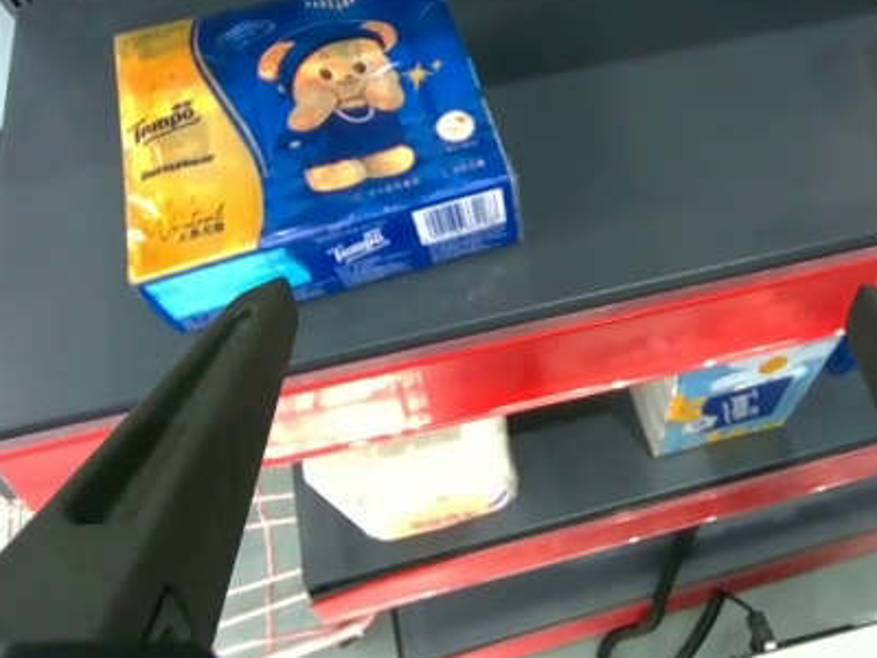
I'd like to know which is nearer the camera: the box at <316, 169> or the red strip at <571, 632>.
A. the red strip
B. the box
B
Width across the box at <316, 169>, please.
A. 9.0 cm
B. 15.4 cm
B
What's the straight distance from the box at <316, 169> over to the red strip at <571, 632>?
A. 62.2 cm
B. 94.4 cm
B
